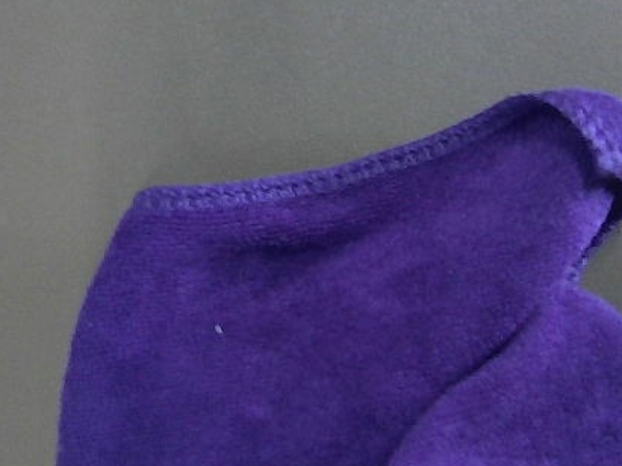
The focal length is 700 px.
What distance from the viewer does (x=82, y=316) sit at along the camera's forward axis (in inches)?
6.56

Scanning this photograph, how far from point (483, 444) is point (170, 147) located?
4.09 inches

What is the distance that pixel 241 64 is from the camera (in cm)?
17.9

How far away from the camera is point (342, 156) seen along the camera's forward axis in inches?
6.93

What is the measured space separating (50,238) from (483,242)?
108mm

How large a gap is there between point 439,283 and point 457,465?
3.9cm

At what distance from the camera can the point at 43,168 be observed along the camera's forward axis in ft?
0.601

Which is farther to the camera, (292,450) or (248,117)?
(248,117)

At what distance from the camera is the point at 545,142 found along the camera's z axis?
0.503 ft

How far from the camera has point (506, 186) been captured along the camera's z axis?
15.5cm

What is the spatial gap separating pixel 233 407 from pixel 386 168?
6.5 centimetres

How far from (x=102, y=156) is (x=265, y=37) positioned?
5.0cm

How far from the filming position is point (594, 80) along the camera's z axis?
171mm

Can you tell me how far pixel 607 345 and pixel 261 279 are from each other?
79mm

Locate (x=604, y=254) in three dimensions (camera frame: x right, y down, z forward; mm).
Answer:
(74, 5, 170)

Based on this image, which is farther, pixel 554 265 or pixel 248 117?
pixel 248 117

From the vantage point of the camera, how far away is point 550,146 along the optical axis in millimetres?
153

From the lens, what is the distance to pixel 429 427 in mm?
141

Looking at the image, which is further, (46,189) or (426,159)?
(46,189)

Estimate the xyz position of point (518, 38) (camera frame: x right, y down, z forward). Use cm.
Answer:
(5.1, -4.8, 17.3)

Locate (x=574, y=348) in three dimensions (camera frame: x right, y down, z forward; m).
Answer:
(0.057, 0.025, 0.147)
